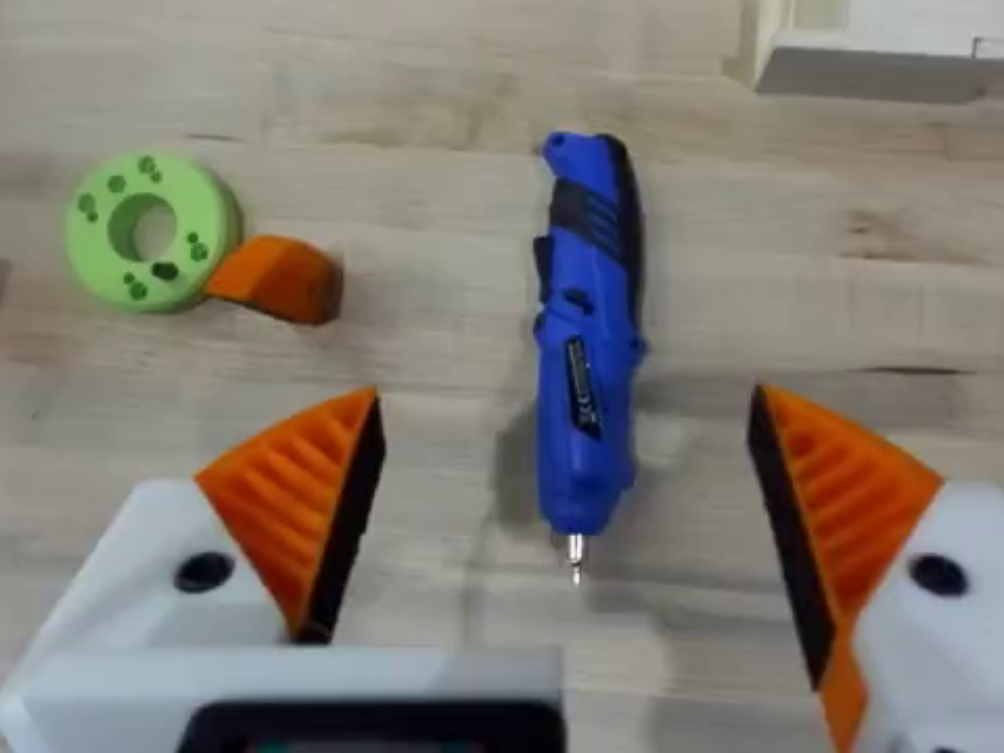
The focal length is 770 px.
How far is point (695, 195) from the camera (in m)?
0.42
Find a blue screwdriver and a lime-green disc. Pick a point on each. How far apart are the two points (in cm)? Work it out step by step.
Blue screwdriver: pixel (590, 247), depth ≈ 38.0 cm
Lime-green disc: pixel (145, 283), depth ≈ 40.6 cm
Offset across the image ≈ 23.6 cm
Depth offset = 40.6 − 38.0 = 2.6 cm
Straight-line distance = √(offset across the image² + depth offset²) = √(23.6² + 2.6²) = 23.7 cm
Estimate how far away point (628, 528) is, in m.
0.40
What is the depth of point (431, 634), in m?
0.41
